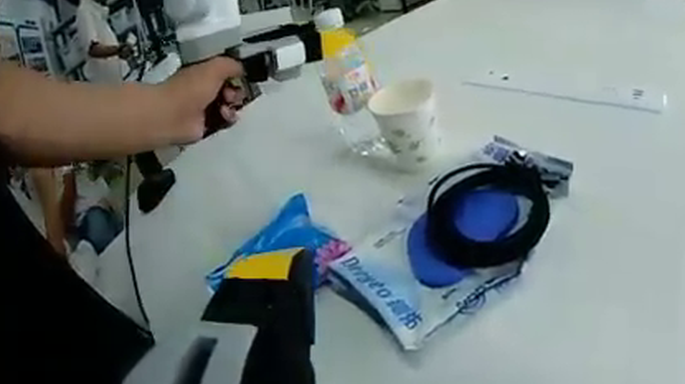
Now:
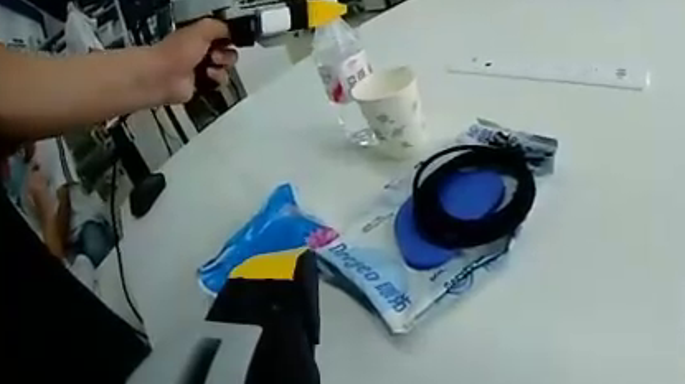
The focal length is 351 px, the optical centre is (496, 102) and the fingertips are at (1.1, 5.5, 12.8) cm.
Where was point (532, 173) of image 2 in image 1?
[547, 195]
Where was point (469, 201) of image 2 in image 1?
[483, 222]
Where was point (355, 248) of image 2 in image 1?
[368, 263]
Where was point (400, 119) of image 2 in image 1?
[416, 134]
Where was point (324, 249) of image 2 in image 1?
[336, 262]
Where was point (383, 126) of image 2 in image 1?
[399, 140]
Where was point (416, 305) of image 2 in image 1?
[428, 323]
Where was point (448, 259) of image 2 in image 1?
[460, 279]
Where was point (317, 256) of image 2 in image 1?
[329, 269]
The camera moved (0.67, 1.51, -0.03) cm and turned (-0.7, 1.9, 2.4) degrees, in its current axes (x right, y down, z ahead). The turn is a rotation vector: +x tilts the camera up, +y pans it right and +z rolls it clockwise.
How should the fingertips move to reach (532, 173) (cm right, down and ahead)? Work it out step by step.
In image 1: (547, 195)
Lens distortion: too large to triangulate
Depth ≈ 31.6 cm
Right of the camera ≈ 3.3 cm
Down from the camera ≈ 6.6 cm
From the fingertips = (right, down, depth) − fingertips = (3.3, 6.6, 31.6) − (1.1, 5.5, 12.8) = (2.2, 1.1, 18.8) cm
Would the fingertips close on that exact spot? no
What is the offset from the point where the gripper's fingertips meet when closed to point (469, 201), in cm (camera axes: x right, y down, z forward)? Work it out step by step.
In image 1: (483, 222)
Lens distortion: too large to triangulate
Depth ≈ 29.0 cm
Right of the camera ≈ -2.3 cm
Down from the camera ≈ 8.5 cm
From the fingertips = (right, down, depth) − fingertips = (-2.3, 8.5, 29.0) − (1.1, 5.5, 12.8) = (-3.4, 3.0, 16.2) cm
Would the fingertips close on that exact spot? no
